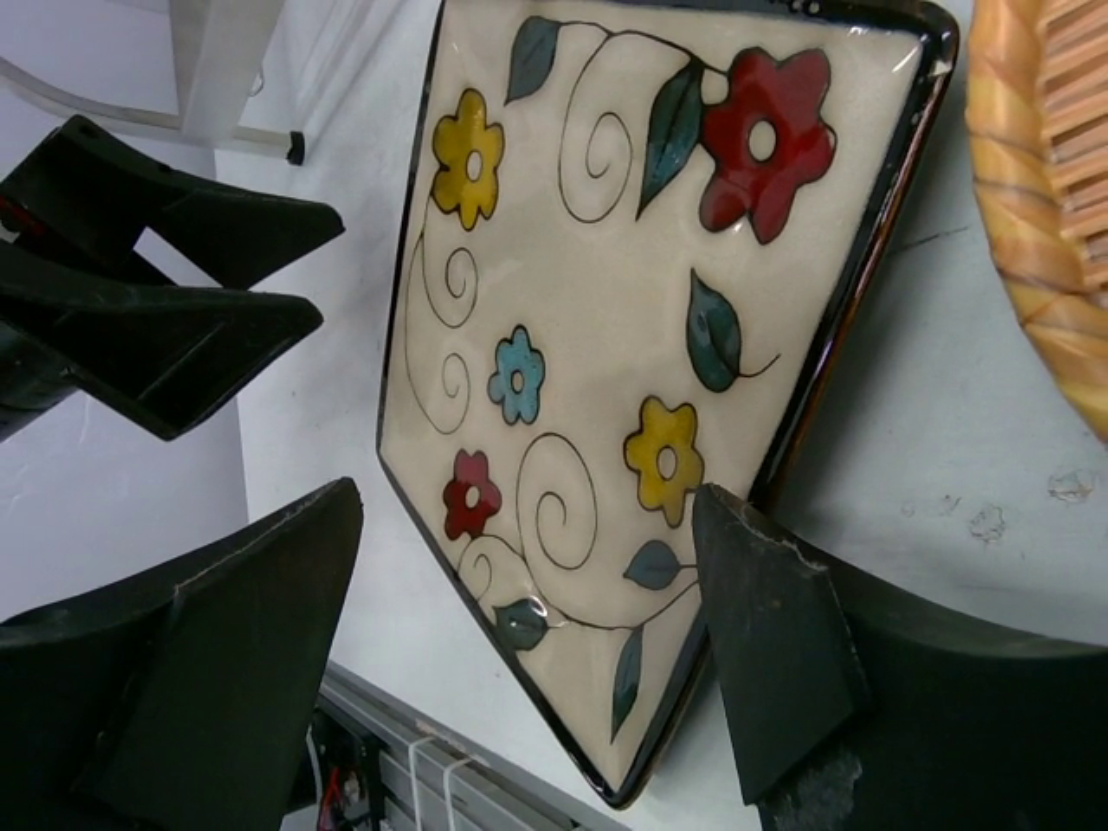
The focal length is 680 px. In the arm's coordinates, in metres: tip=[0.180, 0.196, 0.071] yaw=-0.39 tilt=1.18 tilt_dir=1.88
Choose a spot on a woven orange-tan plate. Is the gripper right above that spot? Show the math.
Woven orange-tan plate: pixel (1036, 111)
Where the gripper would land: (682, 481)
Gap right in the image ≈ 0.079 m
Gap up in the image ≈ 0.067 m
Image right, in the arm's axes = (cos(yaw), sin(yaw)) = (cos(-0.39), sin(-0.39)) = (0.925, -0.380)
Image up, in the arm's axes = (-sin(yaw), cos(yaw)) = (0.380, 0.925)
Move = gap right * image right + gap up * image up = 0.079 * (0.925, -0.380) + 0.067 * (0.380, 0.925) = (0.099, 0.032) m
Target = tip + move = (0.180, 0.196) + (0.099, 0.032) = (0.279, 0.228) m
Distance to move = sqrt(0.099^2 + 0.032^2) = 0.104 m
Lined up (within 0.02 m)? 0.104 >= 0.02, so no
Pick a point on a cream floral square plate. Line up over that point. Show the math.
Cream floral square plate: pixel (655, 191)
Where the gripper would land: (682, 481)
Gap right in the image ≈ -0.014 m
Gap up in the image ≈ 0.075 m
Image right, in the arm's axes = (cos(yaw), sin(yaw)) = (cos(-0.39), sin(-0.39)) = (0.925, -0.380)
Image up, in the arm's axes = (-sin(yaw), cos(yaw)) = (0.380, 0.925)
Move = gap right * image right + gap up * image up = -0.014 * (0.925, -0.380) + 0.075 * (0.380, 0.925) = (0.016, 0.075) m
Target = tip + move = (0.180, 0.196) + (0.016, 0.075) = (0.196, 0.271) m
Distance to move = sqrt(0.016^2 + 0.075^2) = 0.077 m
Already lined up (within 0.02 m)? 0.077 >= 0.02, so no
